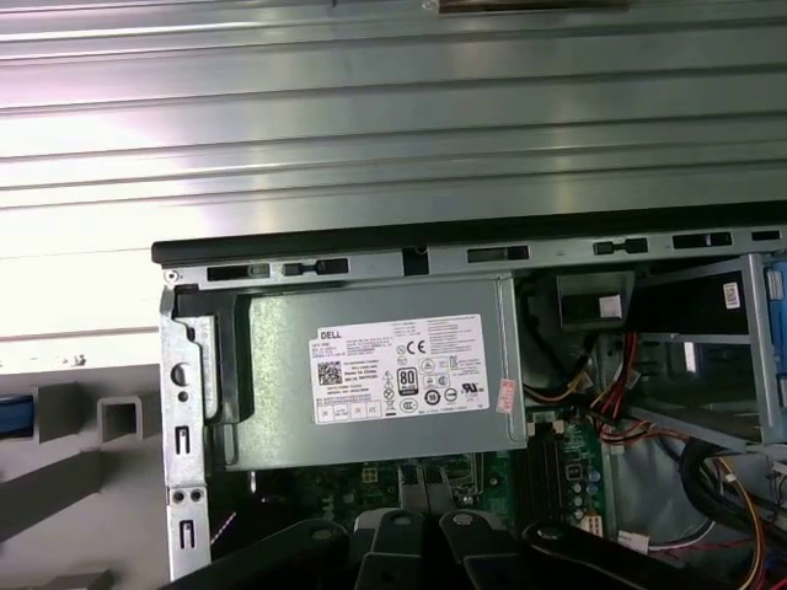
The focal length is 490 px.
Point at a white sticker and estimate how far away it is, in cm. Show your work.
Position in the image: (408, 368)
Endpoints: (312, 377), (484, 361)
Apparent span = sqrt((484 - 312)^2 + (377 - 361)^2) = 173 px
Real span: about 7.7 cm
Depth = focal length * real span / apparent span = 490 * 7.7 / 173 = 21.8 cm
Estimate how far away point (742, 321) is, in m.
0.23
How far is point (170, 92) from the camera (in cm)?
38.4
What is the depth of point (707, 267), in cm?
25.0
